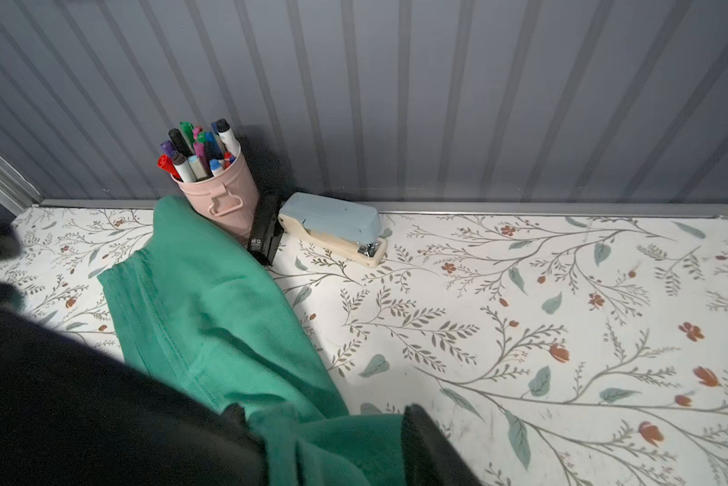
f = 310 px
### How far does the TCP still need to travel forward to reach the level of the pale blue stapler @ 333,223? Answer in a sentence.
Along the gripper's pointing direction, the pale blue stapler @ 333,223 lies ahead of the fingertips by 28.4 centimeters.

### What lateral offset separates the pale blue stapler @ 333,223 from the gripper's fingertips? Answer in a sentence.
The lateral offset of the pale blue stapler @ 333,223 from the gripper fingertips is 0.4 centimeters to the right.

